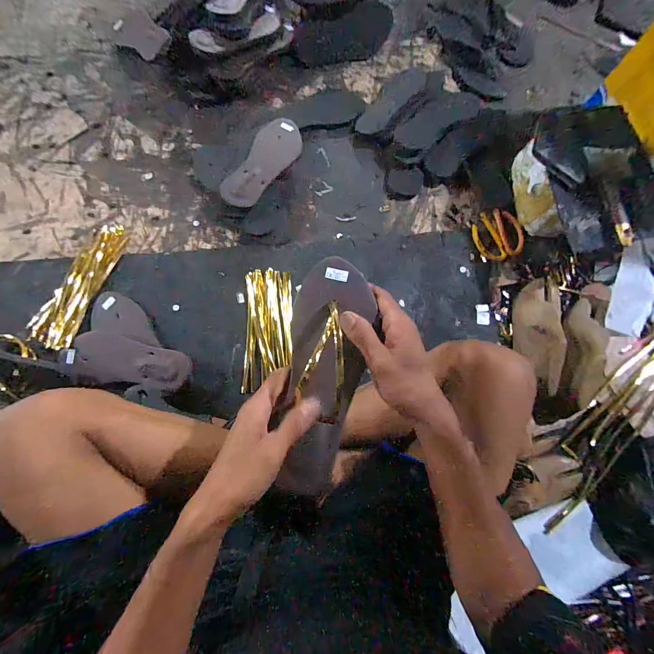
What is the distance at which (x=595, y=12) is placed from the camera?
2.522ft

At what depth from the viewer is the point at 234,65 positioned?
0.664 m

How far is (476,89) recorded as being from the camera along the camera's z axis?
2.291ft

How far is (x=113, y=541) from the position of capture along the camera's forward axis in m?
0.353

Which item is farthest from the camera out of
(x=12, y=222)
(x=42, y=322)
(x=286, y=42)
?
(x=286, y=42)

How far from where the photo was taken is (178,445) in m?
0.422

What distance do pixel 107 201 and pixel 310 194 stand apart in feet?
1.368

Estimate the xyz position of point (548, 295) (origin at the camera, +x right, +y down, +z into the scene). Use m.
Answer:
(0.380, -0.054, 0.542)

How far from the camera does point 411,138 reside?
0.668 meters

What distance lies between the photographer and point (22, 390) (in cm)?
49.3

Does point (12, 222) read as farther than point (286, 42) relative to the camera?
No

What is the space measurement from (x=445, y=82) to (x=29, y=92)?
0.896 metres

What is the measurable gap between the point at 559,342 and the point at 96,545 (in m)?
0.687

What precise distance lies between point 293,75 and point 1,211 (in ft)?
2.170

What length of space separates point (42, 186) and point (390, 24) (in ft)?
2.688

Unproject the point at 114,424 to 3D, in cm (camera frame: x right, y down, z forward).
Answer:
(-25.8, 11.9, 38.3)

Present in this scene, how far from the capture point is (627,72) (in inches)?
23.21

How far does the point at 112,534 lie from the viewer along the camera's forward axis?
35.4 cm

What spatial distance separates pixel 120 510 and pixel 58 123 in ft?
2.559

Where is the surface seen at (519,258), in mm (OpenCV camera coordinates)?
(359, -128, 587)

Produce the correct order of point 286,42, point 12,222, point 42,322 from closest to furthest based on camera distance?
point 42,322 → point 12,222 → point 286,42

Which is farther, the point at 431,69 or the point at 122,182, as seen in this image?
the point at 431,69

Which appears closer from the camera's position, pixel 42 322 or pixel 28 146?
pixel 42 322
